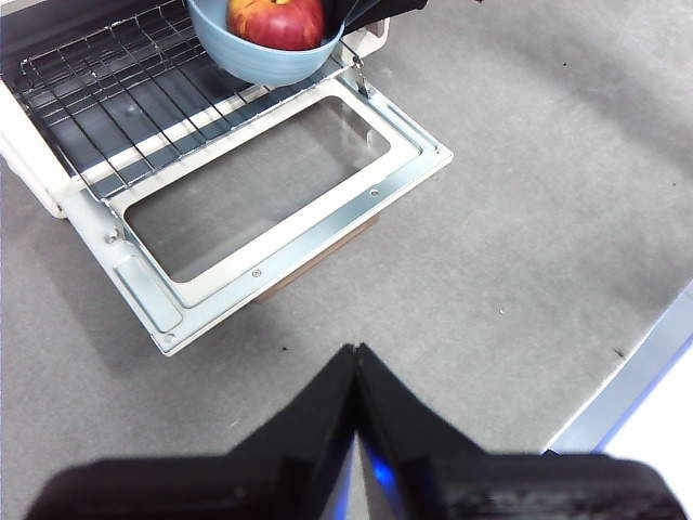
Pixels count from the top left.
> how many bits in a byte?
8 bits
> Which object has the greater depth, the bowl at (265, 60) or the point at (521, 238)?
point at (521, 238)
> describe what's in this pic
A wrist-camera view of a small toaster oven on a grey surface, with a blue bowl holding a red and yellow fruit on its wire rack and dark gripper fingers in view.
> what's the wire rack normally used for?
It holds food up while it heats so hot air can get around it.
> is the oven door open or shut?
Open, folded down
